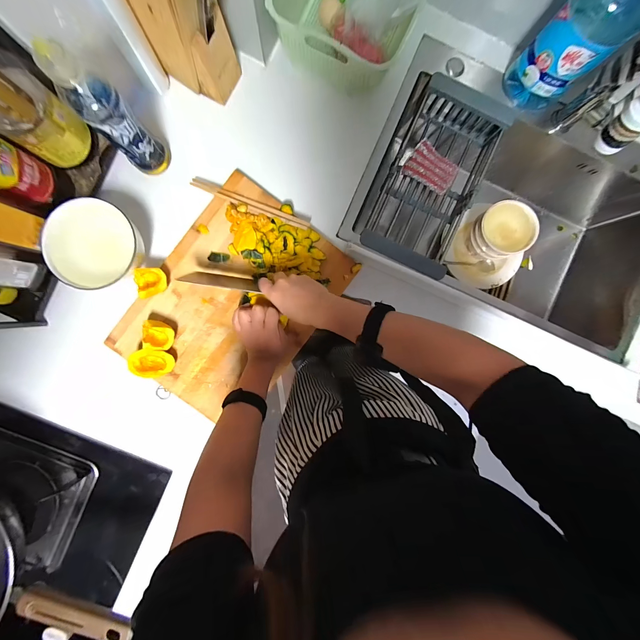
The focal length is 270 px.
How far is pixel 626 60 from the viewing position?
0.408m

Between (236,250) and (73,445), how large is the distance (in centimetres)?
48.7

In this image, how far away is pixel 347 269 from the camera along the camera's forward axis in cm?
53.8

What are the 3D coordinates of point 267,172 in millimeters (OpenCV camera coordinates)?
(-132, -368, 687)

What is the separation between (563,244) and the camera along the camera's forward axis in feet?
2.536

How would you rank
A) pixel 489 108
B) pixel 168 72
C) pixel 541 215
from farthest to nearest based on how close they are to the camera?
pixel 541 215
pixel 489 108
pixel 168 72

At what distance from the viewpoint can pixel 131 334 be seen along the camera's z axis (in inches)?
20.84

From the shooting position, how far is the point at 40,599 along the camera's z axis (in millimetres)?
397

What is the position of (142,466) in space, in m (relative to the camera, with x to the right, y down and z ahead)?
(-0.337, 0.279, 0.524)

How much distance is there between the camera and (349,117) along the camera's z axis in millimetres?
592

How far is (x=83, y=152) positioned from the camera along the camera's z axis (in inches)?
19.15

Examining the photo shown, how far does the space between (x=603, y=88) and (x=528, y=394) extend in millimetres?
604

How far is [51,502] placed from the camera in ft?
1.703

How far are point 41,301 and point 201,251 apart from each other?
313 mm

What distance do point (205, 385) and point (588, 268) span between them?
107.1cm

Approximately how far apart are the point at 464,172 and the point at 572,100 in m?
0.210

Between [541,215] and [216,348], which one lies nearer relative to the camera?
[216,348]

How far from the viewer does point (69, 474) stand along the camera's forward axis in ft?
1.699

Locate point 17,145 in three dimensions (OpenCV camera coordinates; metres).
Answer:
(-0.471, -0.272, 0.429)

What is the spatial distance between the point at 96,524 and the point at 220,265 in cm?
57.0

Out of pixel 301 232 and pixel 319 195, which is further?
pixel 319 195

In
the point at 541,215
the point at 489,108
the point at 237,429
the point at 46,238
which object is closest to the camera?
the point at 237,429

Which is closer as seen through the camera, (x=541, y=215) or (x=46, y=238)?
(x=46, y=238)
